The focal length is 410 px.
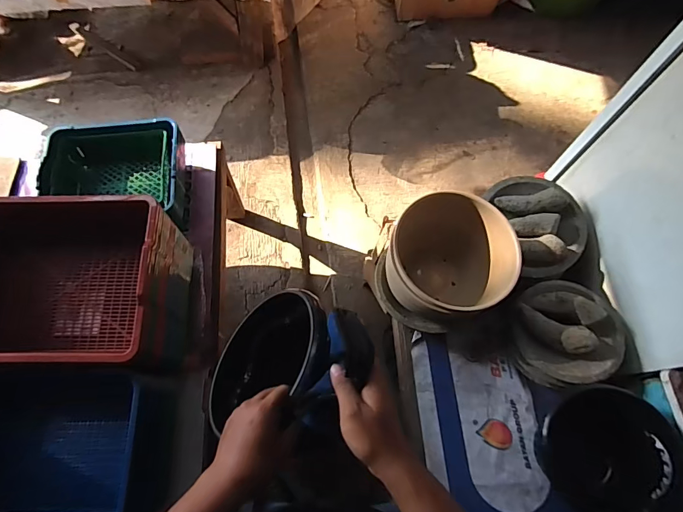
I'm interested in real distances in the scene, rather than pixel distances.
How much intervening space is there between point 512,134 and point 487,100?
17.9cm

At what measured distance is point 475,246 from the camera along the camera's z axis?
94.5 cm

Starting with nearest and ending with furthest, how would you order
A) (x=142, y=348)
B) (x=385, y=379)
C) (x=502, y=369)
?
(x=142, y=348)
(x=502, y=369)
(x=385, y=379)

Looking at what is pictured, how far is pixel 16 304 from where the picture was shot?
2.540ft

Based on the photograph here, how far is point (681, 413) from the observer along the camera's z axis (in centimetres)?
75.4

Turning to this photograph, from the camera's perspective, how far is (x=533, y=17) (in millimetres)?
1860

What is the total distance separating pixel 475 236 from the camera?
0.94 meters

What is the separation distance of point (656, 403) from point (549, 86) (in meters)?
1.35

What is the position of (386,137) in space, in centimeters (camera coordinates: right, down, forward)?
(17.8, -48.2, 167.0)

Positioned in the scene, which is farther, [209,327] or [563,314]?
[209,327]

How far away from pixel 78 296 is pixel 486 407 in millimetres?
875

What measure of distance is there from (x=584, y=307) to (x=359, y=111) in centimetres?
118.6

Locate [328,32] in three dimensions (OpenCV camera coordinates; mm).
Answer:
(-67, -1011, 1834)

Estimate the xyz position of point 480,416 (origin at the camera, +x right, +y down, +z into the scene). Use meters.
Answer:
(0.296, 0.347, 0.902)

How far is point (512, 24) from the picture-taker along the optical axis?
1.85 metres

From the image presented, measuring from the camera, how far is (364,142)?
1668 millimetres

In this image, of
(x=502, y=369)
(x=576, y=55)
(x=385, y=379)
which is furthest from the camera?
(x=576, y=55)

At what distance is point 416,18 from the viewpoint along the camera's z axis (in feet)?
5.94

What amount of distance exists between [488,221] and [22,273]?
0.95m

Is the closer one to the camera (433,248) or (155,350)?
(155,350)

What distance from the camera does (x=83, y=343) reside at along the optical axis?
0.72 m

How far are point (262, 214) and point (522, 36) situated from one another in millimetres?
1392

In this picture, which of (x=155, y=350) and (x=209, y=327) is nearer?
(x=155, y=350)
